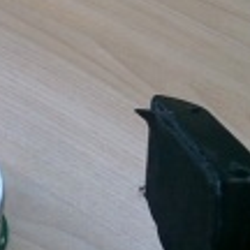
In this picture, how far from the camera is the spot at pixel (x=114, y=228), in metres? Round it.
0.24 m.
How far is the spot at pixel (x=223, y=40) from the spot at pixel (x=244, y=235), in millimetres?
244 mm
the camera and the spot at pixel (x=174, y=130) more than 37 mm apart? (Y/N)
Y
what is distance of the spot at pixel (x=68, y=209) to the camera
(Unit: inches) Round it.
Looks like 9 in.
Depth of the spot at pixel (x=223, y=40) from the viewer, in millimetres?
I'd estimate 308 mm.
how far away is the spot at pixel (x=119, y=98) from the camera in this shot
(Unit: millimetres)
About 276 mm.
